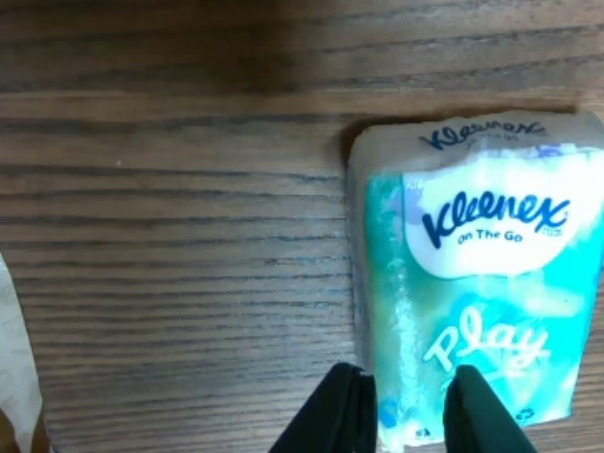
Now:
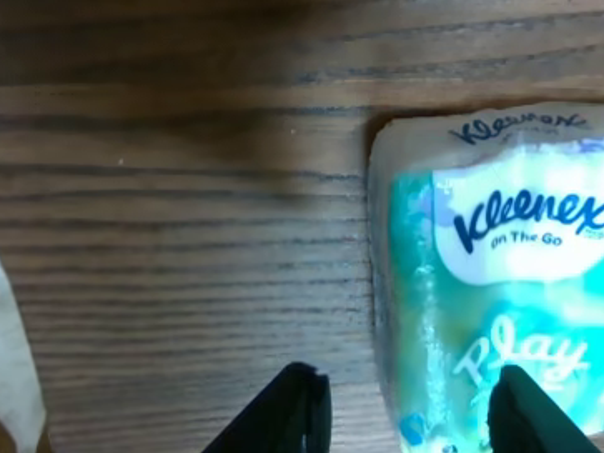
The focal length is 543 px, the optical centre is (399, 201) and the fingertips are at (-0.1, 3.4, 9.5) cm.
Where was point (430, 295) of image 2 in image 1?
[401, 287]
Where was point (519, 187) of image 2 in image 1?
[483, 188]
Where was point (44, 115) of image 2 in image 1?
[47, 119]
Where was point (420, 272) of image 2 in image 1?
[392, 265]
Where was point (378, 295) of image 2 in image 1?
[357, 289]
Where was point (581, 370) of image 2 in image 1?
[543, 358]
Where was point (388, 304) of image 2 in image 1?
[365, 296]
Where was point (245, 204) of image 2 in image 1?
[234, 203]
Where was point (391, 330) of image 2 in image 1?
[368, 320]
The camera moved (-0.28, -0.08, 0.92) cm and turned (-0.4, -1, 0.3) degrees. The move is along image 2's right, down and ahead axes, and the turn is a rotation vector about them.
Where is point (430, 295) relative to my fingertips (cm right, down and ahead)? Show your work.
Match in image 1: (401, 287)
Lens distortion: small
With the camera's turn undone = (401, 287) rotated by (0.4, 1, -0.3) degrees = (411, 283)
Disparity in x = 411 - 430 = -19 px
Pixels from centre = 411 - 399 = 12 px
Depth = (focal length * move right - pixels from centre * move ahead) / disparity = (543 * (-0.28) - 12 * 0.92) / (-19) = (-152.04 - 11.04) / (-19) = -163.08 / (-19) = 8.6 cm
Right of the camera = (x - centre x) * depth / focal length = (430 - 399) * 8.6 / 543 = 0.5 cm
Down from the camera = (y - centre y) * depth / focal length = (295 - 201) * 8.6 / 543 = 1.5 cm
From the fingertips = (right, down, depth) - fingertips = (0.5, 1.5, 8.6) - (-0.1, 3.4, 9.5) = (0.6, -1.9, -0.9) cm
Between the fingers? no
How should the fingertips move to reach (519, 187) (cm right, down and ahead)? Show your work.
Match in image 1: (483, 188)
Lens distortion: small
With the camera's turn undone = (483, 188) rotated by (0.4, 1, -0.3) degrees = (493, 184)
Disparity in x = 493 - 519 = -26 px
Pixels from centre = 493 - 399 = 94 px
Depth = (focal length * move right - pixels from centre * move ahead) / disparity = (543 * (-0.28) - 94 * 0.92) / (-26) = (-152.04 - 86.48) / (-26) = -238.52 / (-26) = 9.2 cm
Right of the camera = (x - centre x) * depth / focal length = (519 - 399) * 9.2 / 543 = 2.0 cm
Down from the camera = (y - centre y) * depth / focal length = (187 - 201) * 9.2 / 543 = -0.2 cm
From the fingertips = (right, down, depth) - fingertips = (2.0, -0.2, 9.2) - (-0.1, 3.4, 9.5) = (2.1, -3.6, -0.3) cm
Between the fingers? no
